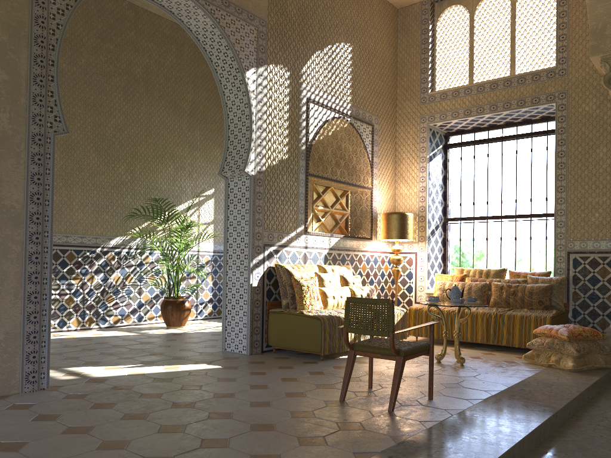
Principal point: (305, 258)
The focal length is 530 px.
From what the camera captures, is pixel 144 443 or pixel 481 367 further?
pixel 481 367

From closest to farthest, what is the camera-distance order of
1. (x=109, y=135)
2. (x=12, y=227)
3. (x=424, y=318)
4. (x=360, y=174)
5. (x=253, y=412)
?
1. (x=253, y=412)
2. (x=12, y=227)
3. (x=424, y=318)
4. (x=360, y=174)
5. (x=109, y=135)

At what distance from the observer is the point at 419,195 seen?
12632 millimetres

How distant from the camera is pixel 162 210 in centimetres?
1377

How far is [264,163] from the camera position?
9.39m

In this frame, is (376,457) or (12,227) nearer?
(376,457)

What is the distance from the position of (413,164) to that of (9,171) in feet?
29.8

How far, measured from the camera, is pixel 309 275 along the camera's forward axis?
9.68 m

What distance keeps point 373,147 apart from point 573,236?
183 inches

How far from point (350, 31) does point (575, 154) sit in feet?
17.5

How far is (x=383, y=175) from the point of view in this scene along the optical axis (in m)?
12.6

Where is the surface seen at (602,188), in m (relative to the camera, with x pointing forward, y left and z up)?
(10.20, -5.73, 1.35)

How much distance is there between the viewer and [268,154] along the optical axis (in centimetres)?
948

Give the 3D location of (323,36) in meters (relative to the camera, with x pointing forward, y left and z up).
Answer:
(10.74, -0.37, 4.53)

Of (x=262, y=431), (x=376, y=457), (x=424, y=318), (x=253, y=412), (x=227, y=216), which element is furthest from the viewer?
(x=424, y=318)

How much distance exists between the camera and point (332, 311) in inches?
368

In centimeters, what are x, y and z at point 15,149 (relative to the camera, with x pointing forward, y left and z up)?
(613, 336, 127)

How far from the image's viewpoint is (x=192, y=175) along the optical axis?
14528 millimetres

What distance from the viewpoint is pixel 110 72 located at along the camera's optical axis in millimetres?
12611

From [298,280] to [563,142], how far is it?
618 cm

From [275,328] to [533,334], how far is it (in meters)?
4.70

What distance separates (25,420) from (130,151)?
29.9 feet

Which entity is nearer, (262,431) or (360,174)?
(262,431)
